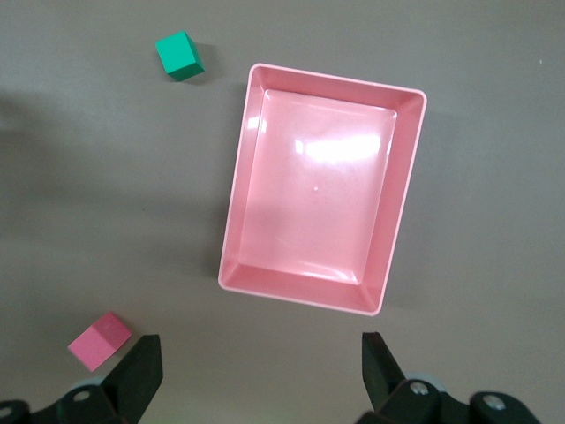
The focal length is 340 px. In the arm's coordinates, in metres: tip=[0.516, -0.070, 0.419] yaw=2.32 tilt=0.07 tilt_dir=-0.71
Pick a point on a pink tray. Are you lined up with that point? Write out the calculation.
Pink tray: pixel (328, 143)
Spot straight below the gripper: (292, 217)
Error right in the image: about 0.061 m
Error up in the image: about 0.122 m
Image right, in the arm's axes = (cos(yaw), sin(yaw)) = (cos(2.32), sin(2.32)) = (-0.681, 0.732)
Image up, in the arm's axes = (-sin(yaw), cos(yaw)) = (-0.732, -0.681)
Move = error right * image right + error up * image up = 0.061 * (-0.681, 0.732) + 0.122 * (-0.732, -0.681) = (-0.131, -0.038) m
Target = tip + move = (0.516, -0.070) + (-0.131, -0.038) = (0.385, -0.108) m
Distance to move = sqrt((-0.131)^2 + (-0.038)^2) = 0.136 m
Lined up (within 0.02 m)? 0.136 >= 0.02, so no
